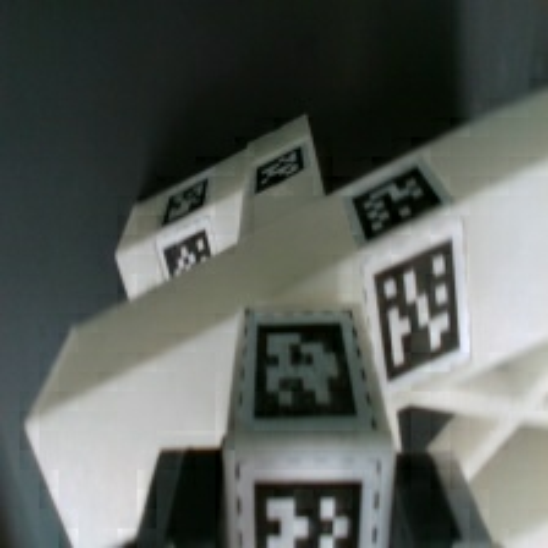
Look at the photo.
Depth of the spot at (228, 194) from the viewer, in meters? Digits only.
0.163

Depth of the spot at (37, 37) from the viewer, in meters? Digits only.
0.174

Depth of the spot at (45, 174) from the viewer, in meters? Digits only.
0.187

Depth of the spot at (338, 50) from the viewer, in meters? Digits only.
0.180

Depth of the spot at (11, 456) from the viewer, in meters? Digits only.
0.224

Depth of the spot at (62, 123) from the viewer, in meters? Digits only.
0.182

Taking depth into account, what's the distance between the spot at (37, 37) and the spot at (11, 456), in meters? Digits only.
0.138

